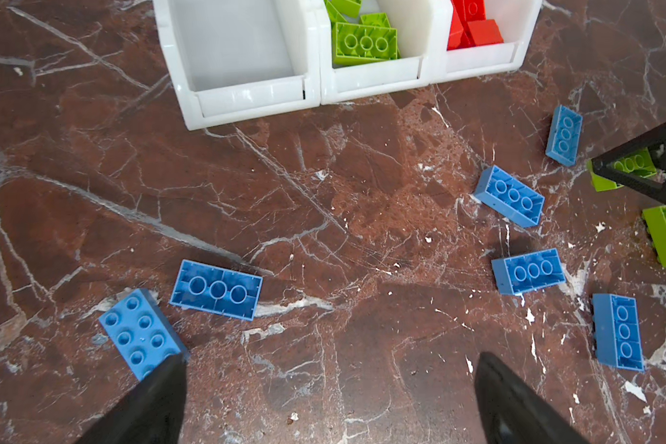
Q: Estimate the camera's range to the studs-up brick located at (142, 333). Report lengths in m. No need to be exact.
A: Maybe 0.24 m.
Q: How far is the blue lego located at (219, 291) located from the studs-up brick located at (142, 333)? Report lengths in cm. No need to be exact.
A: 6 cm or so.
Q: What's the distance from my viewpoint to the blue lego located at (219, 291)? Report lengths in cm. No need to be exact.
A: Roughly 27 cm from the viewpoint.
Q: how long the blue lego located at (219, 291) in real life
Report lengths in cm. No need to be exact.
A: It comes to about 7 cm.
